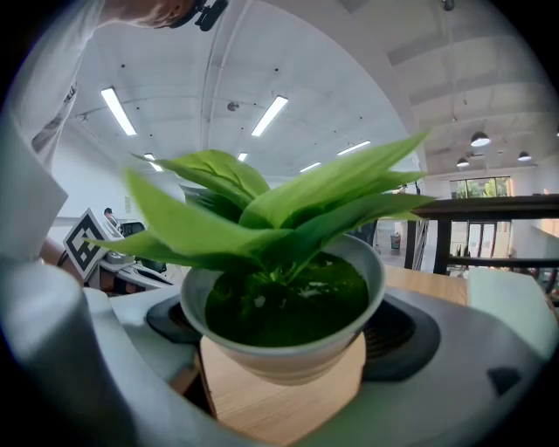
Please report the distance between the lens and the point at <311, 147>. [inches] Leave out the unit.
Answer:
198.0
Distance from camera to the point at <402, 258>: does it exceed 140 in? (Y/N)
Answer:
N
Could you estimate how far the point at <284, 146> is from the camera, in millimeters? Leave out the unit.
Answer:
4802
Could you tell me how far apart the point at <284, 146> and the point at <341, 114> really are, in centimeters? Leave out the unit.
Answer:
242.5
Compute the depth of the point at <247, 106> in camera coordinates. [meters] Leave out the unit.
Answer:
2.518
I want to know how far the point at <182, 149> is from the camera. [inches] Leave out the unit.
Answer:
134.9
